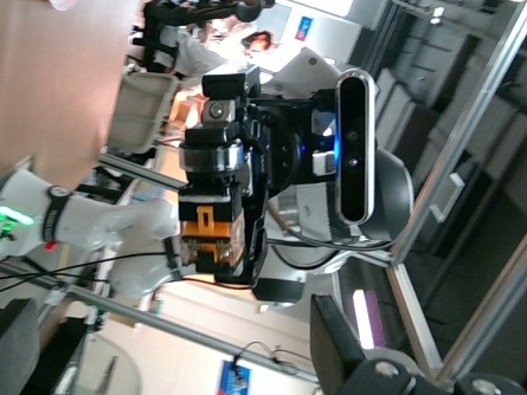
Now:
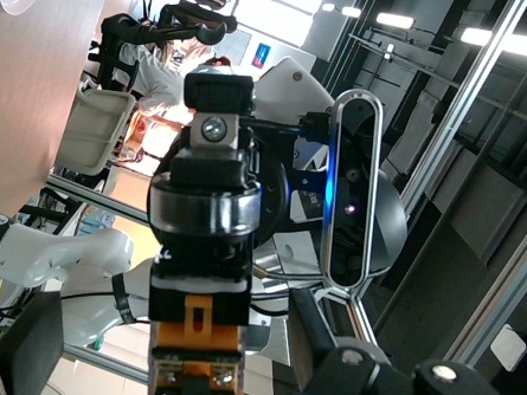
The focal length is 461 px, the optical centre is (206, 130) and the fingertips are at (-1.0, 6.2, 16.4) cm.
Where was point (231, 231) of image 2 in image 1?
[224, 168]
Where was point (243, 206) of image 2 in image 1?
[231, 154]
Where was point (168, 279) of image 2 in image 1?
[186, 196]
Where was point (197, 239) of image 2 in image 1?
[203, 174]
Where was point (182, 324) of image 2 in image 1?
[197, 222]
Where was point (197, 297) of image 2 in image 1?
[203, 206]
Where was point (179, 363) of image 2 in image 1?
[197, 245]
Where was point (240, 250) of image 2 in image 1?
[231, 180]
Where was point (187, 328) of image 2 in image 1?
[200, 224]
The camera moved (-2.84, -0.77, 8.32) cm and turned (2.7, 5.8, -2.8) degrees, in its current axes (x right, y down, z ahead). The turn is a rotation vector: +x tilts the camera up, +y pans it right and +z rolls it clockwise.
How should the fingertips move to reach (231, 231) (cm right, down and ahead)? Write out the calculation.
Match in image 1: (224, 168)
Lens distortion: small
Corrected for the turn = (224, 168) rotated by (-2.7, -5.8, 2.8) degrees = (175, 190)
Parallax in x = 175 - 231 = -56 px
Pixels from centre = 175 - 206 = -31 px
Depth = (focal length * move right - pixels from centre * move ahead) / parallax = (461 * (-2.84) - (-31) * 8.32) / (-56) = (-1309.24 - (-257.92)) / (-56) = -1051.32 / (-56) = 18.8 cm
Right of the camera = (x - centre x) * depth / focal length = (231 - 206) * 18.8 / 461 = 1.0 cm
Down from the camera = (y - centre y) * depth / focal length = (231 - 130) * 18.8 / 461 = 4.1 cm
From the fingertips = (right, down, depth) - fingertips = (1.0, 4.1, 18.8) - (-1.0, 6.2, 16.4) = (2.0, -2.1, 2.4) cm
Would closing now pinch that exact spot? no
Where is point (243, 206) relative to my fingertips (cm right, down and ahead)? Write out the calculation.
Match in image 1: (231, 154)
Lens distortion: small
Corrected for the turn = (231, 154) rotated by (-2.7, -5.8, 2.8) degrees = (183, 176)
Parallax in x = 183 - 243 = -60 px
Pixels from centre = 183 - 206 = -23 px
Depth = (focal length * move right - pixels from centre * move ahead) / parallax = (461 * (-2.84) - (-23) * 8.32) / (-60) = (-1309.24 - (-191.36)) / (-60) = -1117.88 / (-60) = 18.6 cm
Right of the camera = (x - centre x) * depth / focal length = (243 - 206) * 18.6 / 461 = 1.5 cm
Down from the camera = (y - centre y) * depth / focal length = (206 - 130) * 18.6 / 461 = 3.1 cm
From the fingertips = (right, down, depth) - fingertips = (1.5, 3.1, 18.6) - (-1.0, 6.2, 16.4) = (2.5, -3.1, 2.2) cm
Would closing now pinch that exact spot? no
